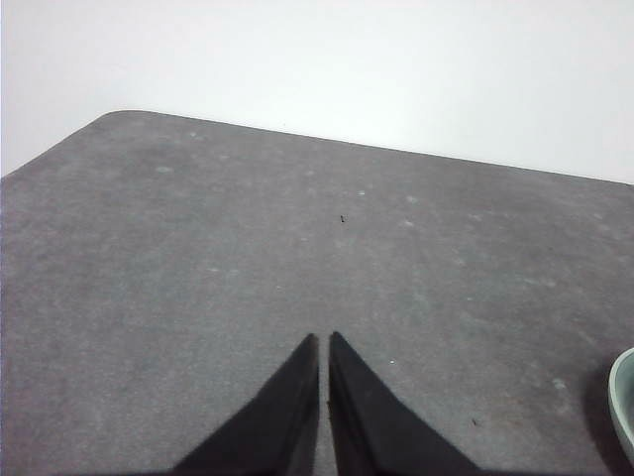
Operator: Which sits closer to the camera, pixel (168, 111) or pixel (62, 232), in this frame?
Robot: Pixel (62, 232).
Operator: Between pixel (87, 382) and pixel (397, 139), which is further from where the shot was taken?
Robot: Pixel (397, 139).
Operator: Is pixel (60, 377) nearer to the point the photo was taken from than pixel (413, 51)?
Robot: Yes.
Operator: Need depth of pixel (340, 163) from the camera.
Robot: About 25.4 inches.
